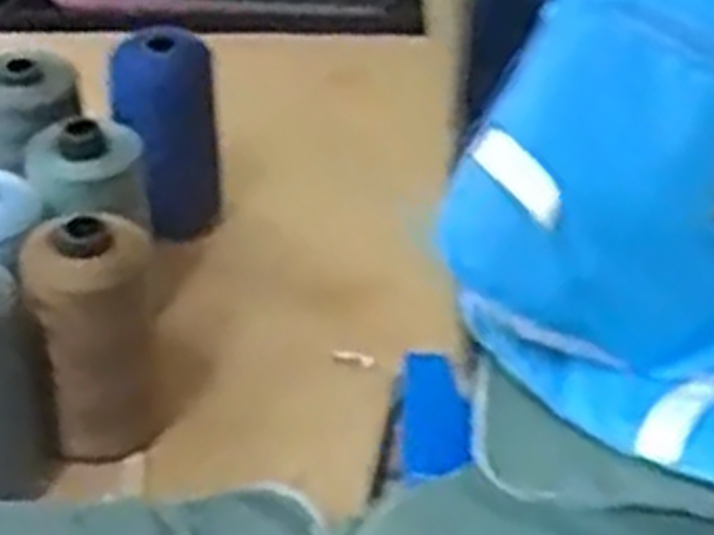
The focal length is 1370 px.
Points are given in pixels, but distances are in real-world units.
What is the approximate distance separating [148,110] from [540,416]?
0.928 ft

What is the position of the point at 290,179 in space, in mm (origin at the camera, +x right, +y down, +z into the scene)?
(-43, -56, 867)

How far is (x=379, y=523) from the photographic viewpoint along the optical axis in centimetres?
60.5

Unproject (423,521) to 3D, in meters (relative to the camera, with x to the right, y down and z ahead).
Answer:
(0.027, 0.107, 0.598)

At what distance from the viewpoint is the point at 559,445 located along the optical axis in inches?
23.60

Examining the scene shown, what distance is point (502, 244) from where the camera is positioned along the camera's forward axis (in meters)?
0.570

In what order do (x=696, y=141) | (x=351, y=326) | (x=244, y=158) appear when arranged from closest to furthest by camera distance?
1. (x=696, y=141)
2. (x=351, y=326)
3. (x=244, y=158)

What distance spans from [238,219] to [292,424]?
169mm

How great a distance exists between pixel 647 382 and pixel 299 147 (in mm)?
328

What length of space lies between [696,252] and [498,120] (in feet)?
0.323

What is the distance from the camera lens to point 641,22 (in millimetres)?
543

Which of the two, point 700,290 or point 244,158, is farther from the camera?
point 244,158

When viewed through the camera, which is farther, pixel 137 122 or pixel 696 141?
pixel 137 122

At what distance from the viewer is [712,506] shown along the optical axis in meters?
0.571

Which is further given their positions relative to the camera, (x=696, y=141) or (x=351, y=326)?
(x=351, y=326)

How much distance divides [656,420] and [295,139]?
1.140 ft

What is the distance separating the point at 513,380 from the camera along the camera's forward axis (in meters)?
0.621

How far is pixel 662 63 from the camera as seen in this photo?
0.549 m

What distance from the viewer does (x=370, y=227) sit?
89.9 centimetres

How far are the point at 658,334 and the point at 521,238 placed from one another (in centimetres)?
7.7

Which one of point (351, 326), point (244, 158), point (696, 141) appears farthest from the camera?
point (244, 158)

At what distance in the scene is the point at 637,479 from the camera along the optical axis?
0.582m

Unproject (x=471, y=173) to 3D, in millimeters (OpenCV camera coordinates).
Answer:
(46, -39, 566)
